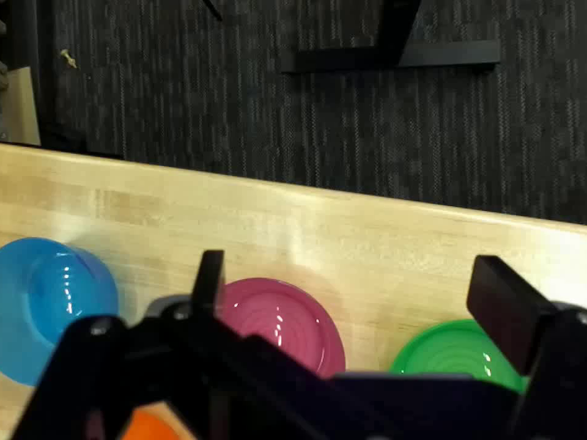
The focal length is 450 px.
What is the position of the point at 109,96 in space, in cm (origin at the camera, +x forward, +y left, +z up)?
(140.9, 59.2, 39.8)

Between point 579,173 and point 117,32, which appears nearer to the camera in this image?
point 579,173

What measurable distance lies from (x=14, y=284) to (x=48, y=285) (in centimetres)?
2.7

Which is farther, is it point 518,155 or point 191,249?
point 518,155

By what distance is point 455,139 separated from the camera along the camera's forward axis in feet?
4.15

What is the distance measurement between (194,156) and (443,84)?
754 millimetres

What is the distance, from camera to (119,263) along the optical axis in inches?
15.10

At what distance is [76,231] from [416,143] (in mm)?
1064

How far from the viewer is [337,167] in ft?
4.31

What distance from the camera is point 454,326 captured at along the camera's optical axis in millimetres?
346

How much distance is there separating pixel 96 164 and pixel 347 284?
0.24 metres

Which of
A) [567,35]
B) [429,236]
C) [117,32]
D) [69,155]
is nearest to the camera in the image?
[429,236]

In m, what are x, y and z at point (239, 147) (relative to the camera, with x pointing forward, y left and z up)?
(1.359, 0.166, 0.221)

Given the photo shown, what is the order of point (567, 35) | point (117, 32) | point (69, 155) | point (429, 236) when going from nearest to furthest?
point (429, 236) → point (69, 155) → point (567, 35) → point (117, 32)

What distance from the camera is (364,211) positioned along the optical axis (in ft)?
1.18

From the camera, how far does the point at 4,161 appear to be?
15.55 inches

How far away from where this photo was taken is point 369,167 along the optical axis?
1.30 metres

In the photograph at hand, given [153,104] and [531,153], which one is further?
[153,104]

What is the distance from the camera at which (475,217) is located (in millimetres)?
349

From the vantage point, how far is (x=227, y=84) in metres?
1.36

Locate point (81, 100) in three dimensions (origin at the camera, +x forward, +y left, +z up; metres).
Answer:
(1.421, 0.689, 0.389)

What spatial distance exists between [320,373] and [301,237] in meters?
0.11

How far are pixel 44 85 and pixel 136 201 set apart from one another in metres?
1.21
